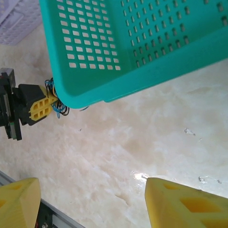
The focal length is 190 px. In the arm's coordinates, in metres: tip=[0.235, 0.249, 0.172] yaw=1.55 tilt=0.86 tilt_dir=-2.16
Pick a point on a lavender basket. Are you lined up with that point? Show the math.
Lavender basket: at (6, 19)
Going straight down, the gripper lands at: (192, 144)
Offset right in the image ~ -0.296 m
Offset up in the image ~ 0.209 m
Image right, in the arm's axes = (cos(yaw), sin(yaw)) = (cos(1.55), sin(1.55)) = (0.021, 1.000)
Image up, in the arm's axes = (-sin(yaw), cos(yaw)) = (-1.000, 0.021)
Move = offset right * image right + offset up * image up = -0.296 * (0.021, 1.000) + 0.209 * (-1.000, 0.021) = (-0.215, -0.292) m
Goal = tip + move = (0.235, 0.249) + (-0.215, -0.292) = (0.020, -0.043) m
Distance to move = sqrt((-0.215)**2 + (-0.292)**2) = 0.363 m
Lined up (within 0.02 m)? 0.363 >= 0.02, so no
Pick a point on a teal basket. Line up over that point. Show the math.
Teal basket: at (129, 43)
Going straight down, the gripper lands at: (192, 144)
Offset right in the image ~ -0.079 m
Offset up in the image ~ 0.129 m
Image right, in the arm's axes = (cos(yaw), sin(yaw)) = (cos(1.55), sin(1.55)) = (0.021, 1.000)
Image up, in the arm's axes = (-sin(yaw), cos(yaw)) = (-1.000, 0.021)
Move = offset right * image right + offset up * image up = -0.079 * (0.021, 1.000) + 0.129 * (-1.000, 0.021) = (-0.131, -0.076) m
Goal = tip + move = (0.235, 0.249) + (-0.131, -0.076) = (0.104, 0.173) m
Distance to move = sqrt((-0.131)**2 + (-0.076)**2) = 0.151 m
Lined up to begin with (within 0.02 m)? 0.151 >= 0.02, so no
